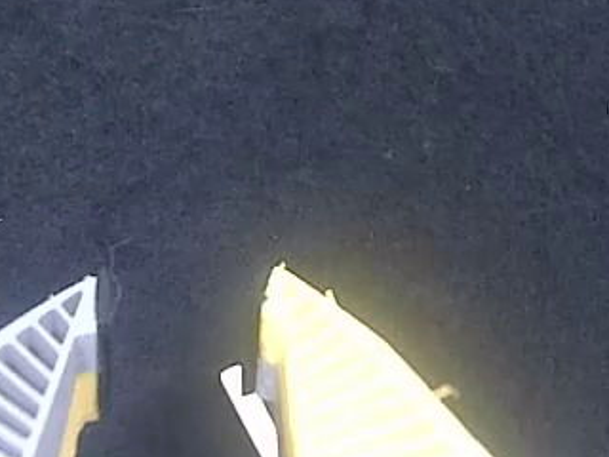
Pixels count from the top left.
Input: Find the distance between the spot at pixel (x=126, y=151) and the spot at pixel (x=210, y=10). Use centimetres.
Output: Best guess: 4.3 centimetres.
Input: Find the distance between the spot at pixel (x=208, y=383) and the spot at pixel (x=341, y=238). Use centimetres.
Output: Best guess: 4.7 centimetres.
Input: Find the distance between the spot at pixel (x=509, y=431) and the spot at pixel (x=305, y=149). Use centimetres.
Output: Best guess: 8.1 centimetres.
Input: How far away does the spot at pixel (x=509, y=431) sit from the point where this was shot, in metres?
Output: Looks like 0.213 metres.
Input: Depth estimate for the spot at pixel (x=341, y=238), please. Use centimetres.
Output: The depth is 20.8 centimetres.
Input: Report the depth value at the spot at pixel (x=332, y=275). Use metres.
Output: It's 0.205 metres away.
